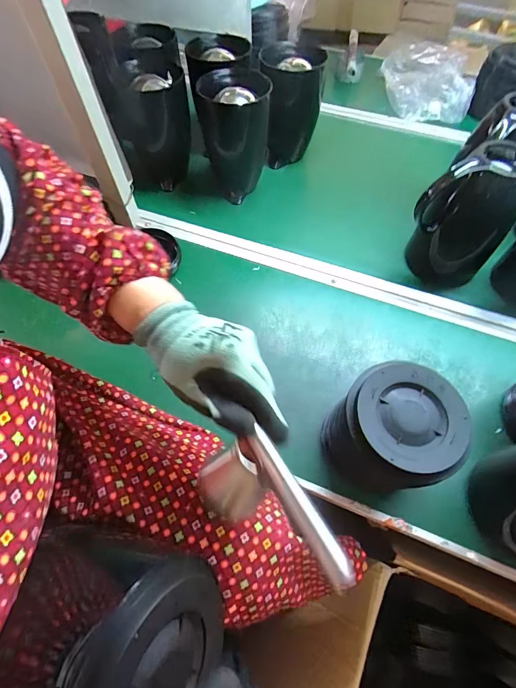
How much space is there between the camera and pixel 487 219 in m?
0.545

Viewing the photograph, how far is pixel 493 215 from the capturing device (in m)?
0.537

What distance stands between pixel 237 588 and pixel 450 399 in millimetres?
267

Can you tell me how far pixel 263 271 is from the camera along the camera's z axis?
0.618 m

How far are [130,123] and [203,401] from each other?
2.128 ft

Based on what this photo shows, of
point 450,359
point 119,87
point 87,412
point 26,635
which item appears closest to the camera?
point 26,635

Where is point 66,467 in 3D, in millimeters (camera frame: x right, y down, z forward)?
(-184, 119, 326)

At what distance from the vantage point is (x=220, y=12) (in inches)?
31.35

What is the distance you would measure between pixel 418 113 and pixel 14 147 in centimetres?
93.3

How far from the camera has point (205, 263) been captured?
2.089 feet

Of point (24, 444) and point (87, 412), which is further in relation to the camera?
point (87, 412)

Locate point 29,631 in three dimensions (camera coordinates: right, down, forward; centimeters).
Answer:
(-13.5, 17.1, 20.1)

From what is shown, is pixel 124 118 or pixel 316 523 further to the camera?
pixel 124 118

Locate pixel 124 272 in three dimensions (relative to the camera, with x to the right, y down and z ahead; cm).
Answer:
(-11.4, -6.1, 29.0)

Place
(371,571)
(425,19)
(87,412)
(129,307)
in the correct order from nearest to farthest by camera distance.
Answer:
(129,307) < (87,412) < (371,571) < (425,19)

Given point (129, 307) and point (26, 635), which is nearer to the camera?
point (26, 635)

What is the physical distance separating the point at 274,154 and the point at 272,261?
31.0cm

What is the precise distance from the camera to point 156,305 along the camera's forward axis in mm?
296

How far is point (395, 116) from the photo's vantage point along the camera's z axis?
86.9cm

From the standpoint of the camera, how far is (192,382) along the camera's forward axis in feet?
0.881

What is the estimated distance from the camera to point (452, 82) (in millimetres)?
864

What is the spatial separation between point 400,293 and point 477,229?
15.9 centimetres

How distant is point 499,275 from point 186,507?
623mm
